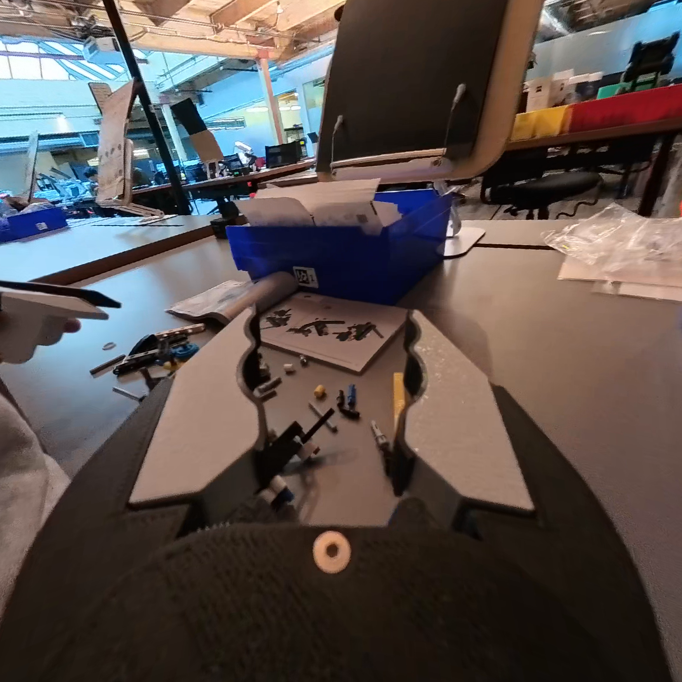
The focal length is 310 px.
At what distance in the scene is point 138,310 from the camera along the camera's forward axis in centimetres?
51.1

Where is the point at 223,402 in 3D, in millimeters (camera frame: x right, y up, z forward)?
(-31, -16, 82)

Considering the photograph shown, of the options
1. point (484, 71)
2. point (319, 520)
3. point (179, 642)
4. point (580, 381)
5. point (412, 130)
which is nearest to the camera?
point (179, 642)

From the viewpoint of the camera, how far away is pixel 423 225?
399mm

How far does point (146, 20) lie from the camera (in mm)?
4784

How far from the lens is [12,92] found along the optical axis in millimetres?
4301

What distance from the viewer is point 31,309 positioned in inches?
9.22

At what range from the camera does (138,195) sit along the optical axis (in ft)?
12.607

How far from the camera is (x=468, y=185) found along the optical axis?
4.097 metres

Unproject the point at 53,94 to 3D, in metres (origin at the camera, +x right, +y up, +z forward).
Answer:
(-4.387, 3.762, 4.584)

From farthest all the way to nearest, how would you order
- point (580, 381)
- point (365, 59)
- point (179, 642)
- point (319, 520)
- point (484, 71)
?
point (365, 59) > point (484, 71) > point (580, 381) > point (319, 520) > point (179, 642)

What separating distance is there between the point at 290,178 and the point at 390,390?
242.2cm

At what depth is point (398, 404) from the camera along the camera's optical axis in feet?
0.787

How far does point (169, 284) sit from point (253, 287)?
27.3 cm

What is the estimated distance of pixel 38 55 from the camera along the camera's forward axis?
14.116ft

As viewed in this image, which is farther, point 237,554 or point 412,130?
point 412,130

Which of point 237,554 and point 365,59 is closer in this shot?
point 237,554

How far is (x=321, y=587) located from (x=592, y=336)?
1.096 ft

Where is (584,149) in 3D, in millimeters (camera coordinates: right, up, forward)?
(1088, 861, 1414)

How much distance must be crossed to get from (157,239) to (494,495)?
1.058 m

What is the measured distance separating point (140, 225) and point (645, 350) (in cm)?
154.0

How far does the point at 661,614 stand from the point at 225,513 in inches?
7.19

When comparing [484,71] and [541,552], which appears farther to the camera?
[484,71]
